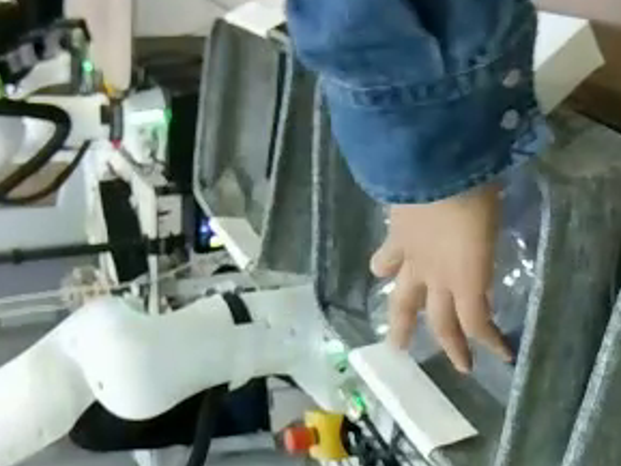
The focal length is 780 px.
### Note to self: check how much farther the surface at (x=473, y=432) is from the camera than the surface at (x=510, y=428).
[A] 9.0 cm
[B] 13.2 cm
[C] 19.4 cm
[A]

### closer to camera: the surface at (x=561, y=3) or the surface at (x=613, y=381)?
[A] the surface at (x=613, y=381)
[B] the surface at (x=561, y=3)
[A]

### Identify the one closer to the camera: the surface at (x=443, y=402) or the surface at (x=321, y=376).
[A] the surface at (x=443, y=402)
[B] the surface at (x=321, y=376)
[A]

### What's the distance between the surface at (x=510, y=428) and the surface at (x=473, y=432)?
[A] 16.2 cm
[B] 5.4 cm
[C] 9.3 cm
[C]

